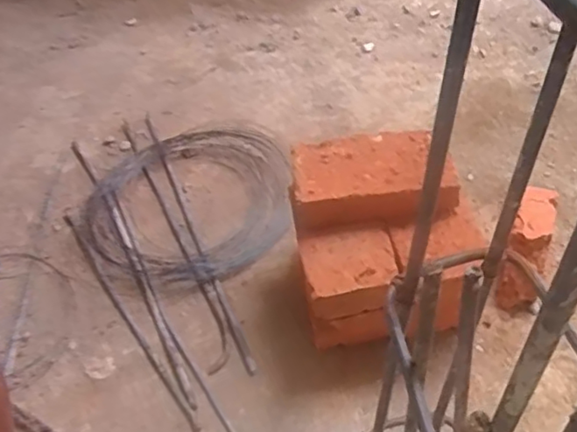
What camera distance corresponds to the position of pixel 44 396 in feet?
2.657

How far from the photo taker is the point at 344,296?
673 mm

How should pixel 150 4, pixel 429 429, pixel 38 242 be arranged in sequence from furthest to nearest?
1. pixel 150 4
2. pixel 38 242
3. pixel 429 429

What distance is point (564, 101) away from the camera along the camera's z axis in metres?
1.051

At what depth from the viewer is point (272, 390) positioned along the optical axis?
764 millimetres

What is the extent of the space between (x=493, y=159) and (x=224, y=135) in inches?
17.66

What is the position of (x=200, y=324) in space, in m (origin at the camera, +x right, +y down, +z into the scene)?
(-0.111, 0.141, 0.839)

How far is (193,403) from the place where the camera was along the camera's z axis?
0.770 m

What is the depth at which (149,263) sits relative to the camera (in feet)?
2.913

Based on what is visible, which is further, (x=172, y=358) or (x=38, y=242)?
(x=38, y=242)

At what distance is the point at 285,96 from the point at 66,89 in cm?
40.7

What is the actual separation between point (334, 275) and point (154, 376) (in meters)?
0.276

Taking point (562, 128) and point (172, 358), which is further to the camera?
point (562, 128)

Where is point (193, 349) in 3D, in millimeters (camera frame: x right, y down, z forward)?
(-117, 170, 820)

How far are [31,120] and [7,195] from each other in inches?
7.60

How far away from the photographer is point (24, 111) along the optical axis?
1.181 m

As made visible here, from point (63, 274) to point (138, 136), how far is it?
0.280 m

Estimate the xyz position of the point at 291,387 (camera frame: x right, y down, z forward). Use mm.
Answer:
(6, 209, 763)

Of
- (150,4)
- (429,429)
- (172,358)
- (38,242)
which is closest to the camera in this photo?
(429,429)

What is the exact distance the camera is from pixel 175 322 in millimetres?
850

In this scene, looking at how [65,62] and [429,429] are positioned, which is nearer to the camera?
[429,429]

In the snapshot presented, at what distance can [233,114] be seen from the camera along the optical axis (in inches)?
44.16

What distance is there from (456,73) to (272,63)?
39.43 inches
